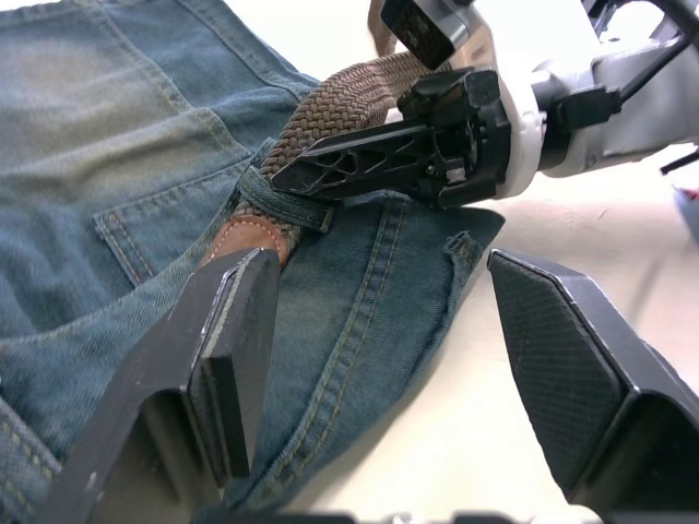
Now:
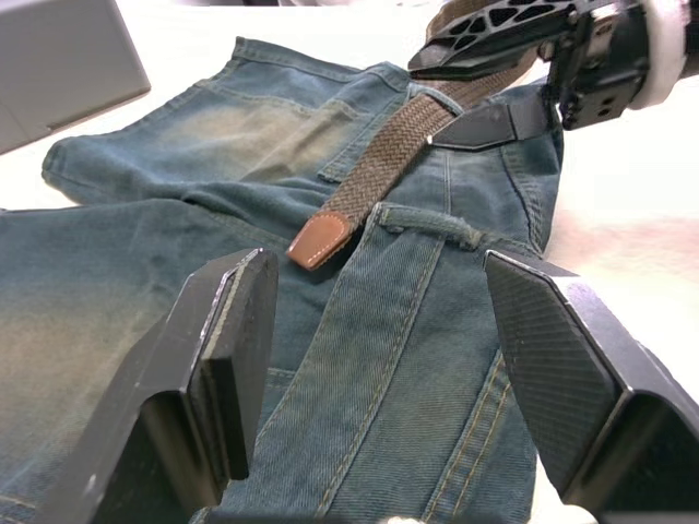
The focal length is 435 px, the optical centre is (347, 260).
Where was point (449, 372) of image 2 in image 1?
[288, 311]
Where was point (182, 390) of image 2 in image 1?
on the gripper
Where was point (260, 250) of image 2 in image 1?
on the gripper
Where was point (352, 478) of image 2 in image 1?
hidden
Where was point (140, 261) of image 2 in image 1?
out of view
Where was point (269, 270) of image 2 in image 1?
on the gripper
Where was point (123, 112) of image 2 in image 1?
out of view
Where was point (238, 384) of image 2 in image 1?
on the gripper
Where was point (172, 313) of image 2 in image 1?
on the gripper
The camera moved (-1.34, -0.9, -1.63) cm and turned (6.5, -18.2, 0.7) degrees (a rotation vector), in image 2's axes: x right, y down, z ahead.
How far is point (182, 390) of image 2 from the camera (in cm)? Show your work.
Same point in image 1: it moves with the camera, so can't triangulate
Depth by eye ≈ 5.5 cm
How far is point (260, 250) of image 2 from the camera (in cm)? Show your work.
Same point in image 1: it moves with the camera, so can't triangulate
Depth by eye ≈ 8.6 cm
